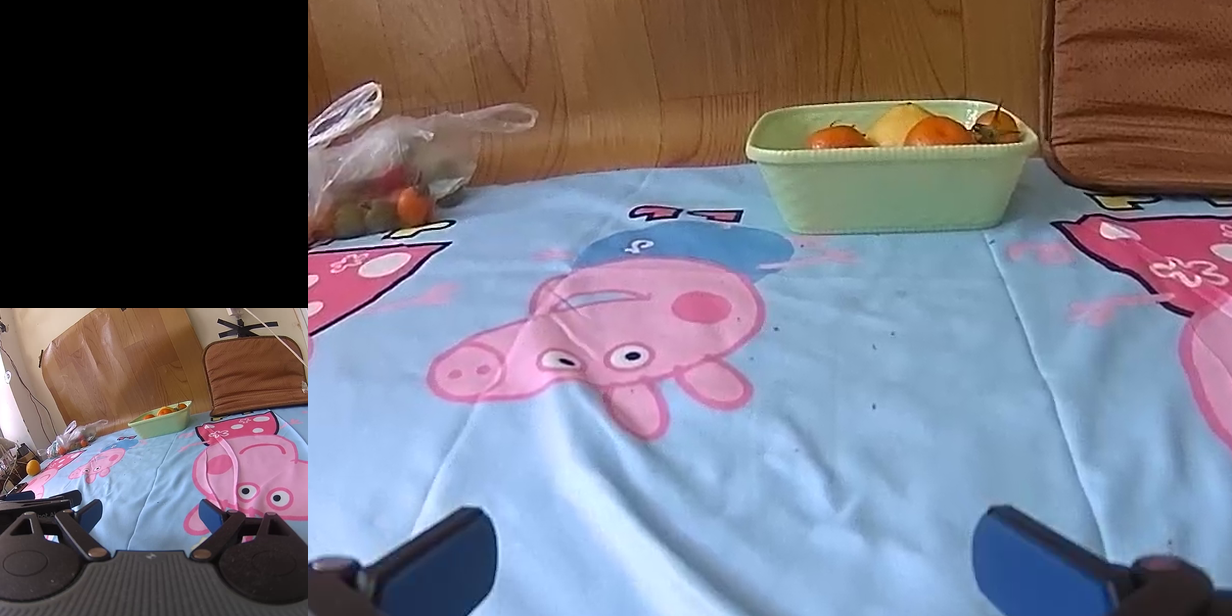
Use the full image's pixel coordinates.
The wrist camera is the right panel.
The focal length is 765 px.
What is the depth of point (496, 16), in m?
0.625
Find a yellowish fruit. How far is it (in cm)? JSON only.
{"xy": [897, 122], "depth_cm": 45.3}
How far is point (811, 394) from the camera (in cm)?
29.7
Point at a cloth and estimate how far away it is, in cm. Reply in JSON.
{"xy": [727, 413], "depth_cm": 29.2}
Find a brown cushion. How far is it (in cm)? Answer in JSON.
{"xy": [1228, 55], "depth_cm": 52.9}
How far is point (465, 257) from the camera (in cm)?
47.1
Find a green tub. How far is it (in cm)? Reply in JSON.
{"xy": [890, 183], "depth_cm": 41.4}
